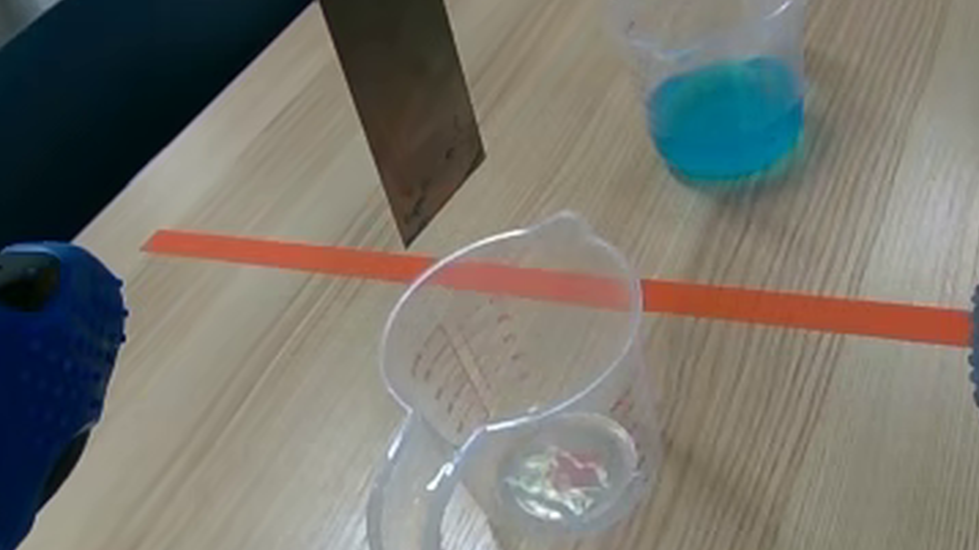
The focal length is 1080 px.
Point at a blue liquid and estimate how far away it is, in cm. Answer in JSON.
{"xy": [723, 121], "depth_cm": 50.5}
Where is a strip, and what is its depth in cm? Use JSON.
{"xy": [901, 321], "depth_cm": 42.7}
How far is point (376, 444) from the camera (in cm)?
46.6
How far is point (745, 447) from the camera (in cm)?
40.4
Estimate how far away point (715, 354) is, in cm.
44.4
